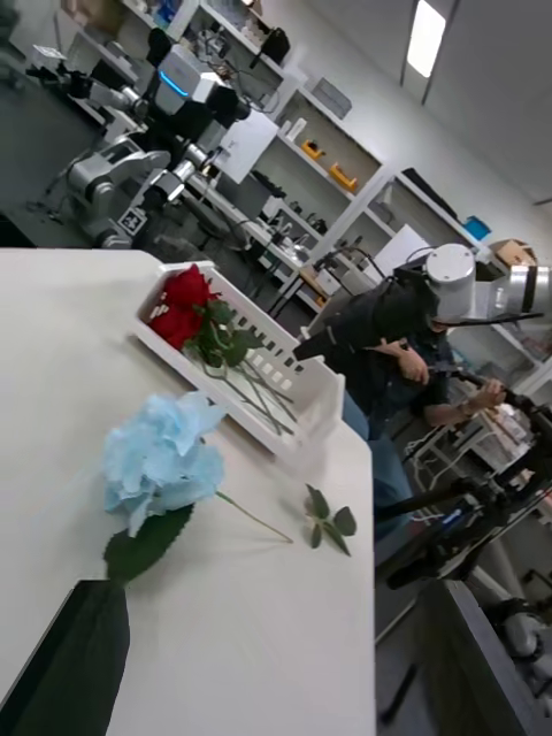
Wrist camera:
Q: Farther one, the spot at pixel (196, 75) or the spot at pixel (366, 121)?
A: spot at pixel (366, 121)
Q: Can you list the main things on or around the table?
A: Artificial flowers, a basket, a leafy sprig, robot arms, shelves and a person
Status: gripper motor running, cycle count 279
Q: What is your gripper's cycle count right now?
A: 279 cycles
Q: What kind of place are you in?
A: A robotics lab or workshop
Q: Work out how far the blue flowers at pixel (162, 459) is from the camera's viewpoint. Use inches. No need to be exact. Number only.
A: 15
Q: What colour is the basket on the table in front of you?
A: White
